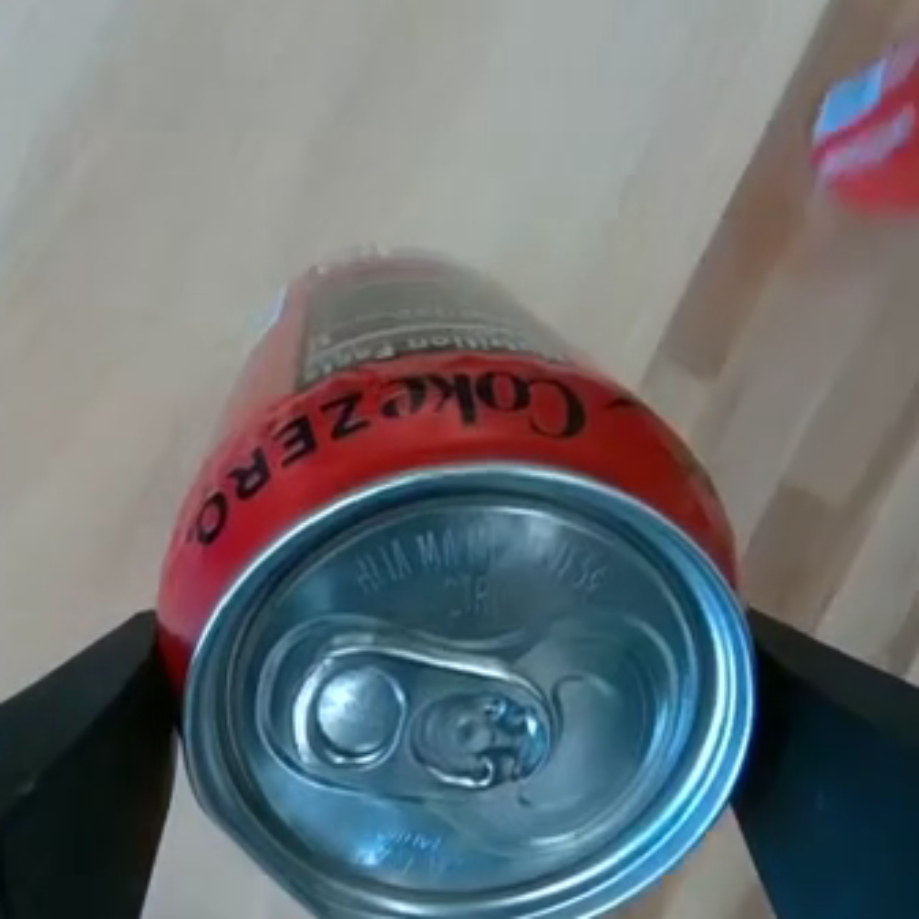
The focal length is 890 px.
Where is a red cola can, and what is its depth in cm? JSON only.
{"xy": [455, 638], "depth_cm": 8.1}
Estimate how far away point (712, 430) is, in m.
0.361
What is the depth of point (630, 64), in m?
0.205
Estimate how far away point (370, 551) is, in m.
0.078
